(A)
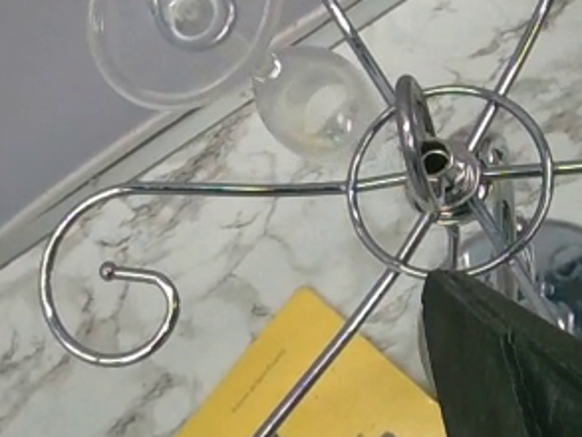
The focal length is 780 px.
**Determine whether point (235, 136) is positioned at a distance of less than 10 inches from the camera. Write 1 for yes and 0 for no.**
0

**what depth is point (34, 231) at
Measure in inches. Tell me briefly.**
About 27 inches.

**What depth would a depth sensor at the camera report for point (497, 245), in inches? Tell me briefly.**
9 inches or so.

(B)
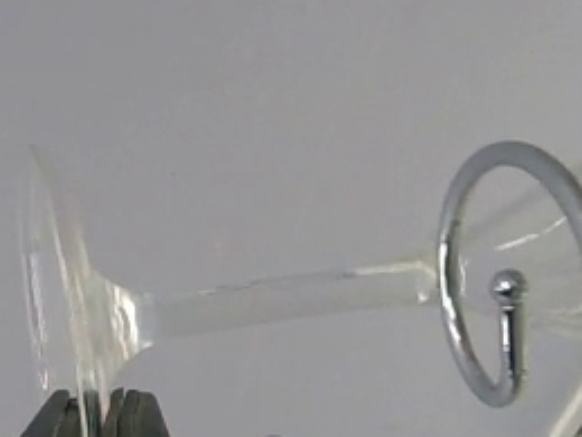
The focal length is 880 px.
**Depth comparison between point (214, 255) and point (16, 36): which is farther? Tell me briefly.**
Point (214, 255) is the farther one.

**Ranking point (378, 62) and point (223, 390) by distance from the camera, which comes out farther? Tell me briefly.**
I'd go with point (223, 390).

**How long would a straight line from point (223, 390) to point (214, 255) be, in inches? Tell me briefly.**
Around 4 inches.

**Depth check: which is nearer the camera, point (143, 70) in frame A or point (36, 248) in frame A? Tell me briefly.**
Point (143, 70) in frame A is closest.

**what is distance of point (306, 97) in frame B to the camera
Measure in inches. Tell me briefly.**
About 16 inches.

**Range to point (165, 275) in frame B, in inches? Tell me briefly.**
Close to 17 inches.

